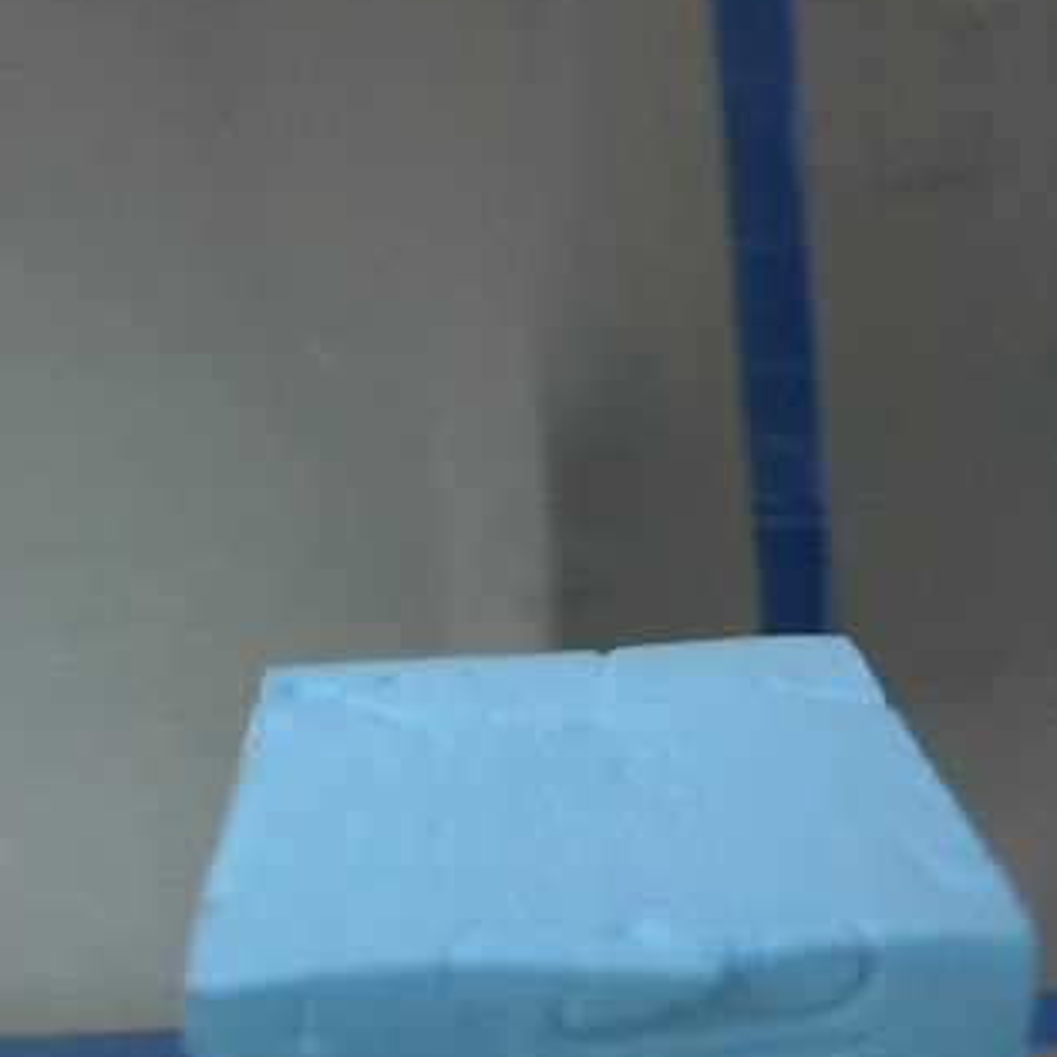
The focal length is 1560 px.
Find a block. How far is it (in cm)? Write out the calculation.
Position in the image: (607, 957)
Edge pixels: (190, 952), (1035, 952)
Apparent size = 1035 - 190 = 845 px
Physical size: about 6.0 cm
Depth = focal length * physical size / apparent size = 1560 * 6.0 / 845 = 11.1 cm
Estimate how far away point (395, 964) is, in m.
0.11
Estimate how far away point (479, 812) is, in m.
0.13
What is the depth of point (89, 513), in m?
0.22
